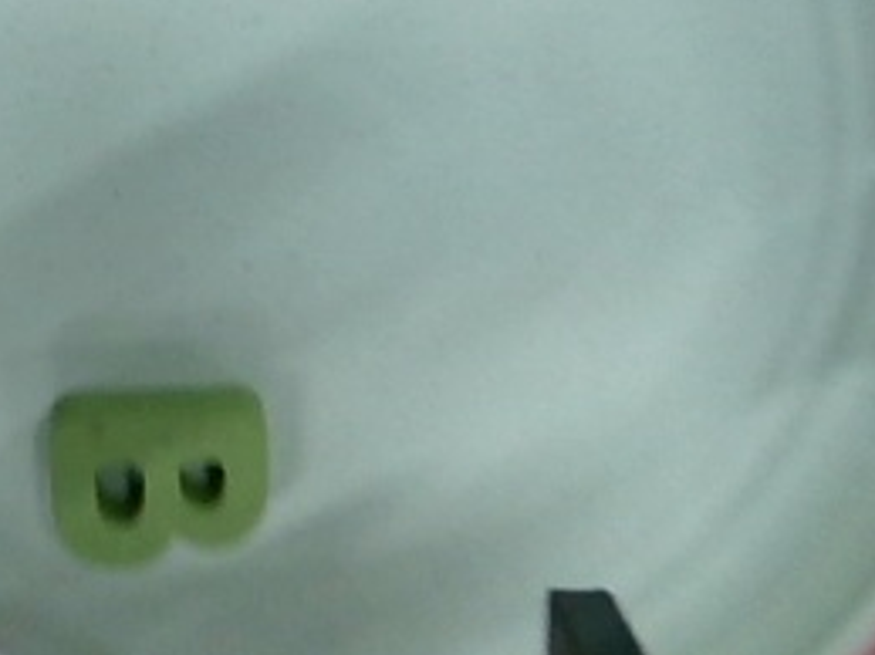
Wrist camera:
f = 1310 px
Does the small green lower-case letter measure less than 5.3 cm in width? Write 1 for yes and 0 for no.

1

If we moved the small green lower-case letter instead of the camera, which way sideways would it need to go to be horizontally centred in the photo?

right

